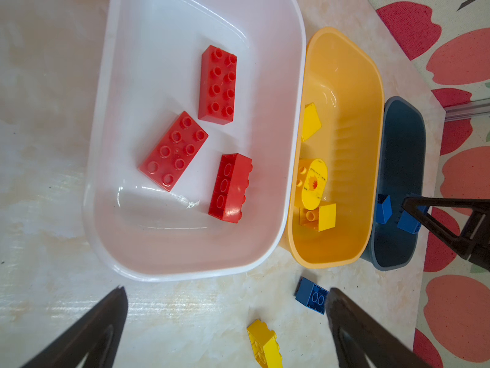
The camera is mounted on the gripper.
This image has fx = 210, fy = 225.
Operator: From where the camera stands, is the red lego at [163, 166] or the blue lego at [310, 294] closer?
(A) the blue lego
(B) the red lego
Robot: B
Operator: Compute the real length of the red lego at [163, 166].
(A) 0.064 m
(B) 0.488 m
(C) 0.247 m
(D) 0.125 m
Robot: A
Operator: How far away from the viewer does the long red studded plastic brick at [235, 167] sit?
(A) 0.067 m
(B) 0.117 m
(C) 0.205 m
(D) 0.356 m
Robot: C
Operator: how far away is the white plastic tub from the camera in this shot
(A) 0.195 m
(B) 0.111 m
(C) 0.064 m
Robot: A
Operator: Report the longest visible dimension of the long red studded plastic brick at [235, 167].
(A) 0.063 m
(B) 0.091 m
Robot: A
